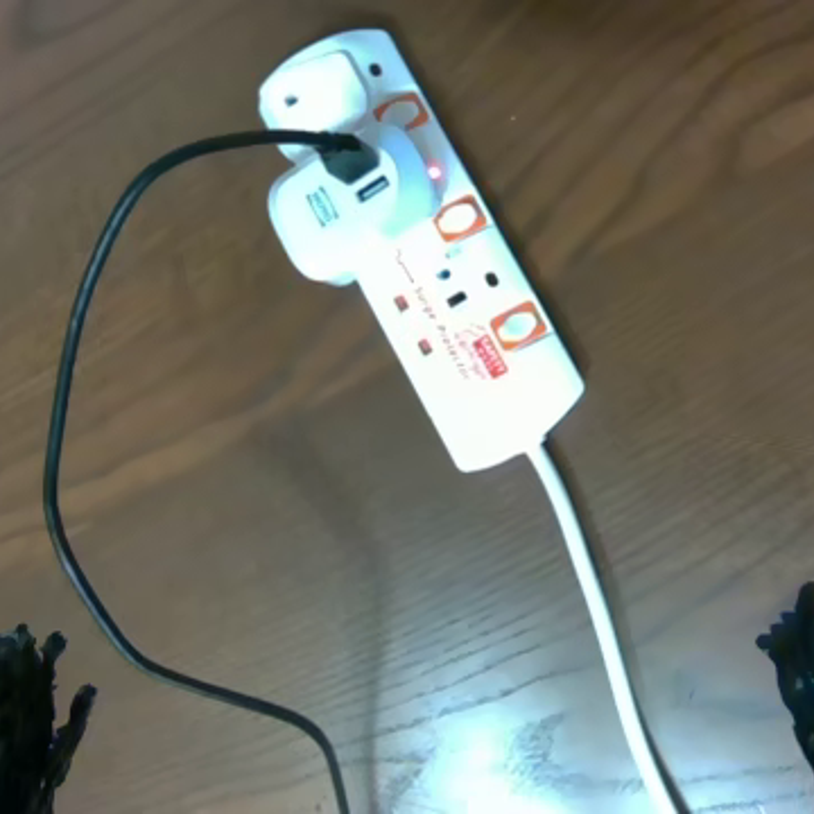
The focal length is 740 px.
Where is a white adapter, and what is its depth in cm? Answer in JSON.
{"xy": [387, 229], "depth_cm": 30.0}
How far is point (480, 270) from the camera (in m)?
0.319
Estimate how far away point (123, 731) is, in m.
0.395
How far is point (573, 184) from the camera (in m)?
0.330
